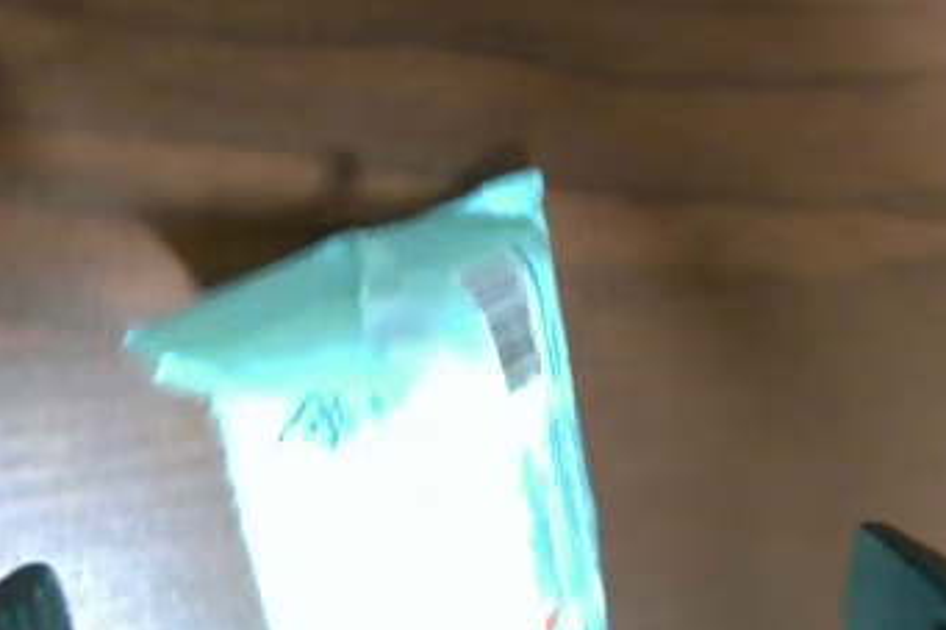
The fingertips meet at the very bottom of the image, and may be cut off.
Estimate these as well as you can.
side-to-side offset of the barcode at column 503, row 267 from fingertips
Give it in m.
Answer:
right: 0.012 m
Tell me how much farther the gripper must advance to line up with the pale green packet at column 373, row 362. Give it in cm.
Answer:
5.2 cm
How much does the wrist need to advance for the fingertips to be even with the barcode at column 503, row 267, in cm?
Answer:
6.9 cm
